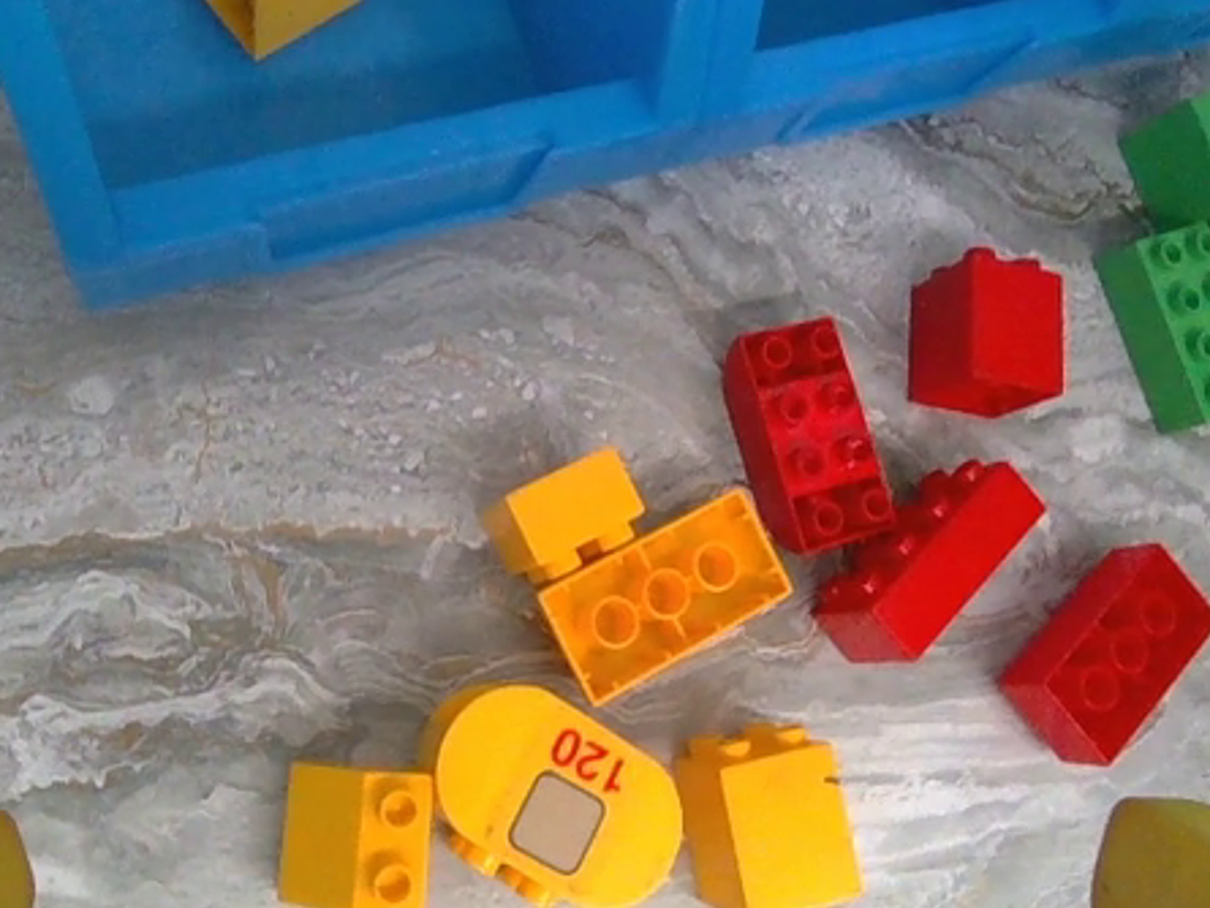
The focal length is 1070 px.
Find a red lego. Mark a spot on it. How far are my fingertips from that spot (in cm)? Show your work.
Where the fingertips would meet: at (555, 865), depth ≈ 9.3 cm
Red lego: at (1091, 678), depth ≈ 30.7 cm
Ahead = object depth − fingertip depth = 30.7 − 9.3 = 21.4 cm
Right of the fingertips ≈ 15.8 cm
Down from the fingertips ≈ 2.7 cm
Straight-line distance = √(ahead² + right² + down²) = √(21.4² + 15.8² + 2.7²) = 26.7 cm
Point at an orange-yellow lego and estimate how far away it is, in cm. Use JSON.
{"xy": [765, 814], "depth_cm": 26.2}
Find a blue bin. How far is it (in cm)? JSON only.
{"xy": [577, 14], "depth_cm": 27.8}
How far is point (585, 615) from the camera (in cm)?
27.2
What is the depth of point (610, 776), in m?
0.253
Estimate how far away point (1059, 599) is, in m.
0.334
